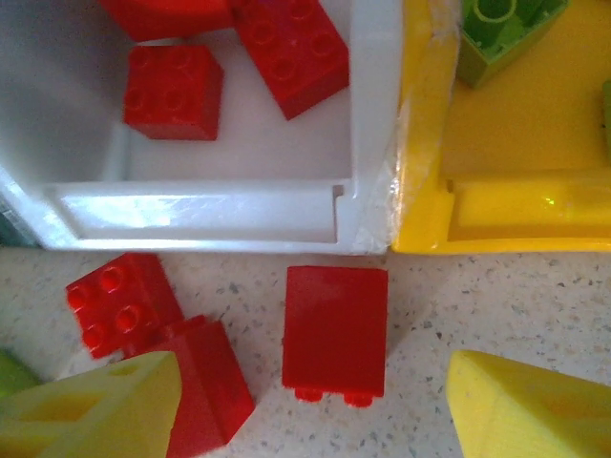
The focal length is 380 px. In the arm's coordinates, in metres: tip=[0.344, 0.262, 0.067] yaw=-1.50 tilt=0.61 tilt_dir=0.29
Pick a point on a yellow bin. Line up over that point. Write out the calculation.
Yellow bin: pixel (516, 215)
Going straight down, the gripper lands at: (323, 355)
Offset right in the picture ≈ 0.054 m
Offset up in the picture ≈ 0.039 m
Picture right, in the arm's axes = (cos(yaw), sin(yaw)) = (cos(-1.50), sin(-1.50)) = (0.071, -0.997)
Picture up, in the arm's axes = (-sin(yaw), cos(yaw)) = (0.997, 0.071)
Move = offset right · picture right + offset up · picture up = 0.054 · (0.071, -0.997) + 0.039 · (0.997, 0.071) = (0.043, -0.051) m
Target = tip + move = (0.344, 0.262) + (0.043, -0.051) = (0.387, 0.211) m
Length of the move = √(0.043² + (-0.051)²) = 0.067 m
Lined up before the move (within 0.02 m)? 0.067 ≥ 0.02, so no
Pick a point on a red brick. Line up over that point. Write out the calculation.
Red brick: pixel (336, 329)
Going straight down, the gripper lands at: (323, 355)
Offset right in the picture ≈ 0.004 m
Offset up in the picture ≈ 0.008 m
Picture right, in the arm's axes = (cos(yaw), sin(yaw)) = (cos(-1.50), sin(-1.50)) = (0.071, -0.997)
Picture up, in the arm's axes = (-sin(yaw), cos(yaw)) = (0.997, 0.071)
Move = offset right · picture right + offset up · picture up = 0.004 · (0.071, -0.997) + 0.008 · (0.997, 0.071) = (0.008, -0.003) m
Target = tip + move = (0.344, 0.262) + (0.008, -0.003) = (0.352, 0.259) m
Length of the move = √(0.008² + (-0.003)²) = 0.009 m
Lined up before the move (within 0.02 m)? 0.009 < 0.02, so yes
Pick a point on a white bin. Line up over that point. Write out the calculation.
White bin: pixel (191, 215)
Going straight down, the gripper lands at: (323, 355)
Offset right in the picture ≈ -0.040 m
Offset up in the picture ≈ 0.044 m
Picture right, in the arm's axes = (cos(yaw), sin(yaw)) = (cos(-1.50), sin(-1.50)) = (0.071, -0.997)
Picture up, in the arm's axes = (-sin(yaw), cos(yaw)) = (0.997, 0.071)
Move = offset right · picture right + offset up · picture up = -0.040 · (0.071, -0.997) + 0.044 · (0.997, 0.071) = (0.041, 0.043) m
Target = tip + move = (0.344, 0.262) + (0.041, 0.043) = (0.385, 0.305) m
Length of the move = √(0.041² + 0.043²) = 0.059 m
Lined up before the move (within 0.02 m)? 0.059 ≥ 0.02, so no
